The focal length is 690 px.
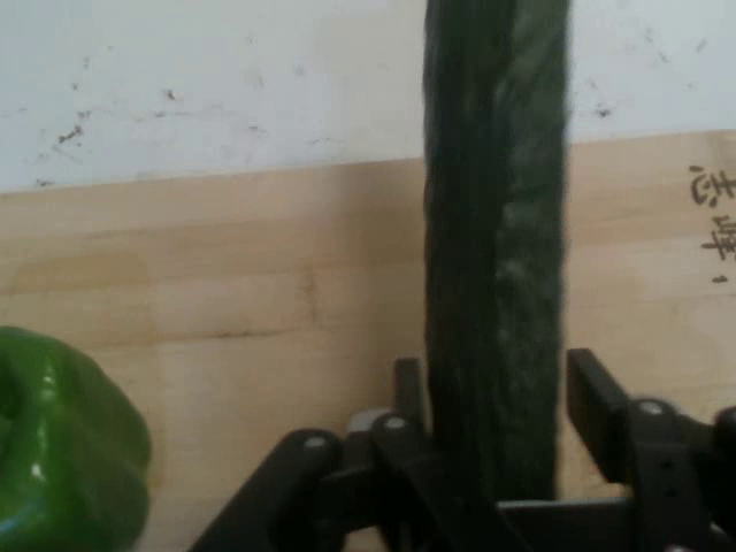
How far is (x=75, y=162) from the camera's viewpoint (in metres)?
0.30

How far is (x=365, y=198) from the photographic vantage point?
261 mm

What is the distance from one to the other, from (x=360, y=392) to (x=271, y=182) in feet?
0.29

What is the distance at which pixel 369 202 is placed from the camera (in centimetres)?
26.0

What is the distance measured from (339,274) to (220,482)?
80 millimetres

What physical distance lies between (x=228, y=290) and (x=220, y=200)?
0.04m

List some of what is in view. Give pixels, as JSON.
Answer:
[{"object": "green pepper", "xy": [63, 442]}, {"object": "cucumber", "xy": [498, 254]}]

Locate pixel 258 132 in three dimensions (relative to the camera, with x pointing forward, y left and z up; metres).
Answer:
(0.299, 0.047, 0.061)

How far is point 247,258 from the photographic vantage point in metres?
0.25

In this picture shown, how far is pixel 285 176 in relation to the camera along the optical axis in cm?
26.7

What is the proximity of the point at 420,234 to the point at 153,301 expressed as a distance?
9.8cm

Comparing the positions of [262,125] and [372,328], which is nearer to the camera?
[372,328]

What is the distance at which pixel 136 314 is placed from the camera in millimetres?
245

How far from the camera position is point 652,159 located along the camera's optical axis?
0.869ft

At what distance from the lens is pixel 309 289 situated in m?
0.25

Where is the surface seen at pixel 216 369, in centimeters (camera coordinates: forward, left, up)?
(23.6, 5.2, -3.2)

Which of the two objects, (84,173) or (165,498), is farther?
(84,173)
